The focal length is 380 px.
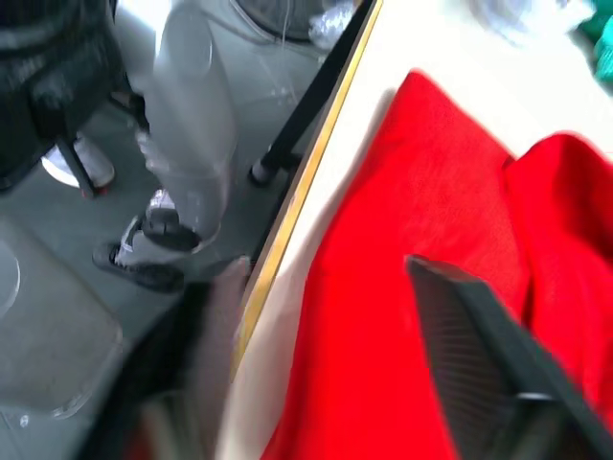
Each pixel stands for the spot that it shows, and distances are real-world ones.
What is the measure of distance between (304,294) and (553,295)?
13.1 centimetres

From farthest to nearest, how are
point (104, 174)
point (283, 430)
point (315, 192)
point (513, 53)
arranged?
point (104, 174)
point (513, 53)
point (315, 192)
point (283, 430)

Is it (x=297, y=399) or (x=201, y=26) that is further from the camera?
(x=201, y=26)

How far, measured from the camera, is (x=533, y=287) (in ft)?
0.597

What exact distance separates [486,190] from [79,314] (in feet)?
0.885

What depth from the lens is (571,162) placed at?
0.719ft

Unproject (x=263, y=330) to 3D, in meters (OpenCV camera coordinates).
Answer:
(-0.014, 0.035, 0.126)

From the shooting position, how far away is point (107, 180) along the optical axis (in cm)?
84.4

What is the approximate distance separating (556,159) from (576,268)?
0.069 m

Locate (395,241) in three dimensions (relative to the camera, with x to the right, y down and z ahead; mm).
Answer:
(41, 7, 166)

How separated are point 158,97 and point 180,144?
6.9 centimetres

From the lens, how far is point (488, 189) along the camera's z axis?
0.684 ft

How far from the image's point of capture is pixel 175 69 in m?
0.297

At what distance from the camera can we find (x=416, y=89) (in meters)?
0.205

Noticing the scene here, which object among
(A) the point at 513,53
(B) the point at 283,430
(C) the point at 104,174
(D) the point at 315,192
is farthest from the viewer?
(C) the point at 104,174

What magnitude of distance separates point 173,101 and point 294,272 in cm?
24.5

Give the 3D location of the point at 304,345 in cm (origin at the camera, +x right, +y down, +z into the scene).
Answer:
(0.0, 4.0, 12.4)

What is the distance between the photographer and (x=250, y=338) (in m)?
0.123

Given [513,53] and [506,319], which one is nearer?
[506,319]

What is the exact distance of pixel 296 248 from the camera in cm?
14.5

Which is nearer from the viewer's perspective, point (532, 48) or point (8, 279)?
point (8, 279)

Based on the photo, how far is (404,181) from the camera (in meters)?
0.176

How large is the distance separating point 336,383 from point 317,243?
0.054 metres
